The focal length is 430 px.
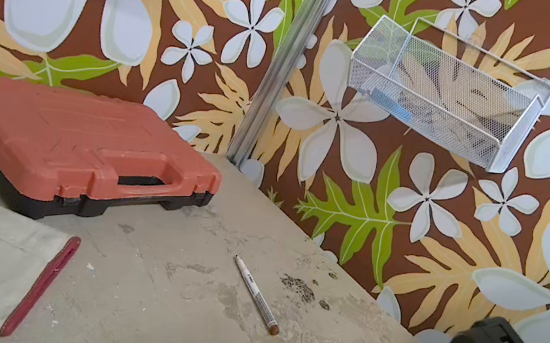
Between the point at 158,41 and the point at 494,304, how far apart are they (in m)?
0.651

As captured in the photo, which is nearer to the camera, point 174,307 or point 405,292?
point 174,307

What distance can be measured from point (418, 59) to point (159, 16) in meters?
0.416

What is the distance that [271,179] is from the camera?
3.048ft

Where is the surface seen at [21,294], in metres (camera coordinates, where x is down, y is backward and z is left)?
(0.093, -0.368, 0.196)

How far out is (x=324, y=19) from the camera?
86.7 cm

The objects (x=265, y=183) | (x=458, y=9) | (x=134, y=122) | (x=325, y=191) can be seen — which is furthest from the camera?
(x=265, y=183)

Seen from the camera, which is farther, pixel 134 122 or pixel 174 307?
pixel 134 122

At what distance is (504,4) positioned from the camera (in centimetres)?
66.6

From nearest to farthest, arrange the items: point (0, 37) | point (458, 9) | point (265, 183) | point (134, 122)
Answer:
point (0, 37) → point (134, 122) → point (458, 9) → point (265, 183)

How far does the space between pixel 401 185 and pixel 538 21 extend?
0.320 m

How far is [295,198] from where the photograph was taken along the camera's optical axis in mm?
891

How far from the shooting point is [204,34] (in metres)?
0.747

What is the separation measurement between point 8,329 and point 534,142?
2.225 ft

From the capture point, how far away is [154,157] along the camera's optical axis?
0.584m

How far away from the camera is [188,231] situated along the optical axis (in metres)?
0.586

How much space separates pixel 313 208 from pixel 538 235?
41.5 cm

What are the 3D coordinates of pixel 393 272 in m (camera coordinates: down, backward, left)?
(0.175, -0.754, -0.220)

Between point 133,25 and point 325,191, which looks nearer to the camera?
point 133,25

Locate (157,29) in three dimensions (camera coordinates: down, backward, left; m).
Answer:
(-0.187, -0.686, 0.162)

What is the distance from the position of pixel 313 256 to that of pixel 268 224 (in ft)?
0.298

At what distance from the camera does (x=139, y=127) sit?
638mm

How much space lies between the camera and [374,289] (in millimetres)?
776
